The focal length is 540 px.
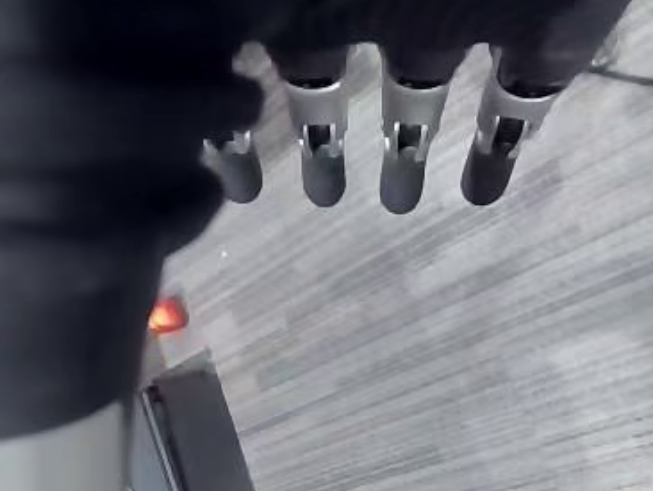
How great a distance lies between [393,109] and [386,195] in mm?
43

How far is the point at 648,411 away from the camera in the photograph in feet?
1.764

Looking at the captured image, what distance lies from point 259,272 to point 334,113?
2.244 ft

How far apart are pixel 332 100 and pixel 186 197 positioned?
8.4cm

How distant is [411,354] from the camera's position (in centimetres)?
68.1

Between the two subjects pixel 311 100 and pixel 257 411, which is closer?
pixel 311 100

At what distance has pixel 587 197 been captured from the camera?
57.2 centimetres

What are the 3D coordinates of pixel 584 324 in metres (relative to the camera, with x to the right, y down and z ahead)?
(0.277, 0.085, 0.571)

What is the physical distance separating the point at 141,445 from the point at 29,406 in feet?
2.483

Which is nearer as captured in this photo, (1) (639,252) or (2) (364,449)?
(1) (639,252)

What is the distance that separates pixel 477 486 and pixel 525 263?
0.905 ft

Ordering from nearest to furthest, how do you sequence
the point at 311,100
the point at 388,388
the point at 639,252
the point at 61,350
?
the point at 61,350
the point at 311,100
the point at 639,252
the point at 388,388

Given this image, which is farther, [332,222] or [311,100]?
[332,222]

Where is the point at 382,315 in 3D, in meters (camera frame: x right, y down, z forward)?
(0.075, 0.092, 0.703)

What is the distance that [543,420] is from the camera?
1.942 feet

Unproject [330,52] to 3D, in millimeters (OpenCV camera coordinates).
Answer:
(1, -36, 104)

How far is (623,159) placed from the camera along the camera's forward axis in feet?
1.822

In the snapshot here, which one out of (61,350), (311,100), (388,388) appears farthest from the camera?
(388,388)

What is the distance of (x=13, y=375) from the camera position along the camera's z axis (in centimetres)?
6.2

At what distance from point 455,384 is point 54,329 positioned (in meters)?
0.637

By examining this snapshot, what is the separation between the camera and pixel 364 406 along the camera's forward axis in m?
0.716

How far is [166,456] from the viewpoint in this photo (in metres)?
0.722

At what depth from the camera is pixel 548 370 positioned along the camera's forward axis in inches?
23.24
